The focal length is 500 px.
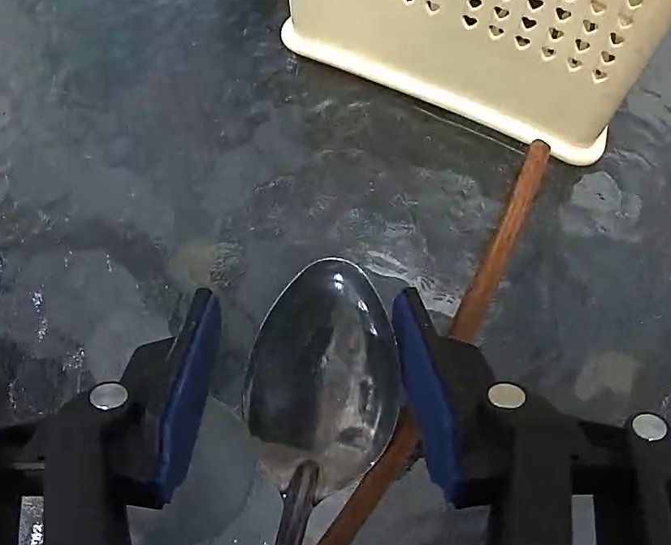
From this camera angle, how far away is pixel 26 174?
150mm

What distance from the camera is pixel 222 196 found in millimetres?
150

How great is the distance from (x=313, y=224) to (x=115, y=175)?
0.223ft

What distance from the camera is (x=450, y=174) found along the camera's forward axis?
6.22 inches

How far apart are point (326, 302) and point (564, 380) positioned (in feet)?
0.237

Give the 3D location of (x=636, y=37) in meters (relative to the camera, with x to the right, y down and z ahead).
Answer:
(0.088, -0.062, 0.112)

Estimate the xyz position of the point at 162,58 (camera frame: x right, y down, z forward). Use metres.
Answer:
(-0.069, -0.084, 0.178)

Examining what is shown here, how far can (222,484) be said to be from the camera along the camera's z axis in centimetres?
10.8

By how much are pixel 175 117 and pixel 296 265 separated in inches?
2.87

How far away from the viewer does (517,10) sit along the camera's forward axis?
4.92 inches

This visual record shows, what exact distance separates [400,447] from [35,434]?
8.0 centimetres

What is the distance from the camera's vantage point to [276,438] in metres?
0.112

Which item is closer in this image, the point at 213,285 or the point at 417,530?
the point at 417,530

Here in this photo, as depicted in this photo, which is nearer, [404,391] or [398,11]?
[404,391]

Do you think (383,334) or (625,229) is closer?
(383,334)

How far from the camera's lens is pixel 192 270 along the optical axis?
139 millimetres

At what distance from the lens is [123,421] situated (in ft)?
0.246

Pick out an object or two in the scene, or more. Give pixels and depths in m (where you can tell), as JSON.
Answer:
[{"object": "glass table", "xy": [78, 28]}, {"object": "spoon", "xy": [322, 369], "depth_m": 0.111}, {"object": "brown chopstick", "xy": [500, 257], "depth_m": 0.138}]
